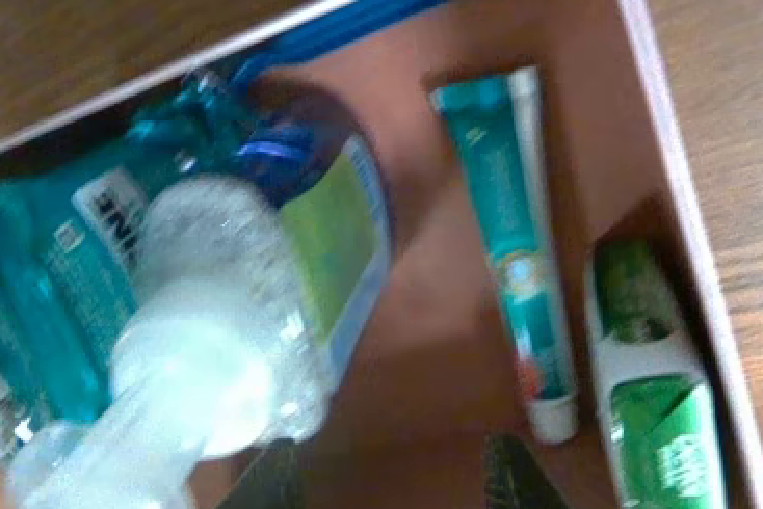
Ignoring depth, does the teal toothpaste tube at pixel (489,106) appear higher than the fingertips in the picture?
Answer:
Yes.
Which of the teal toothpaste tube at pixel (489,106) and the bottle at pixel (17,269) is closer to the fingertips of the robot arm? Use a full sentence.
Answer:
If you compare the teal toothpaste tube and the bottle at pixel (17,269), the one nearest the gripper jaws is the bottle.
